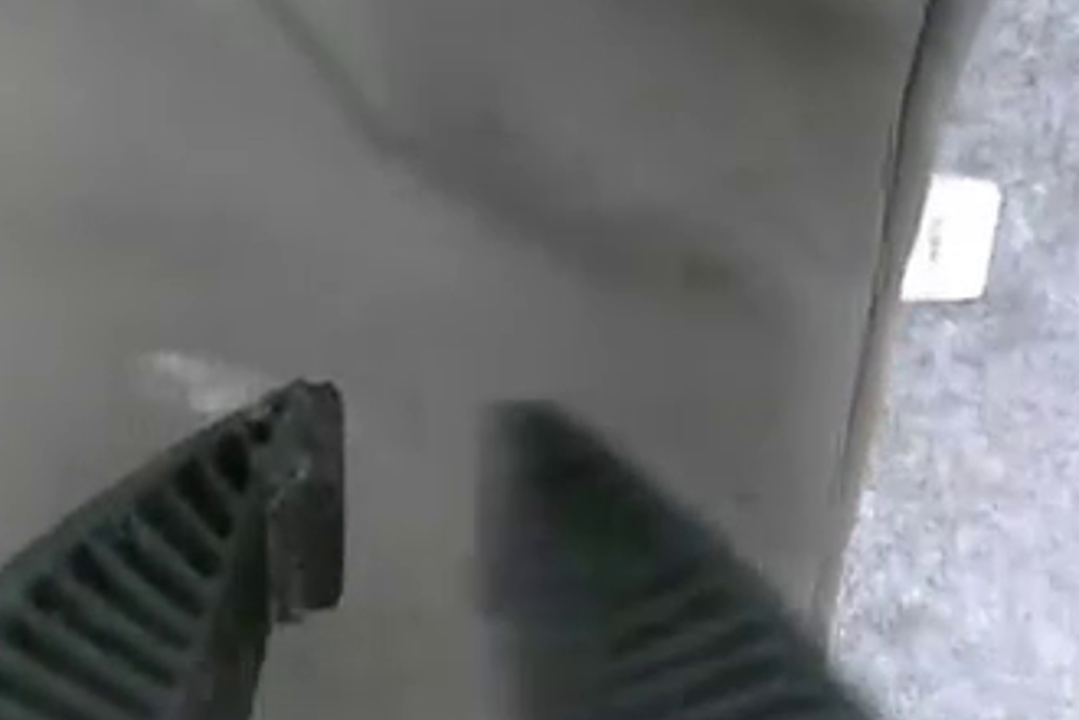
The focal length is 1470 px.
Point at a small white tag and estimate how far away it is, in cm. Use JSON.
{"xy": [956, 237], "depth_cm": 21.3}
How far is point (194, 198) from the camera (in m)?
0.180
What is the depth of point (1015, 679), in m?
0.237
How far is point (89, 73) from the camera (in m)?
0.175
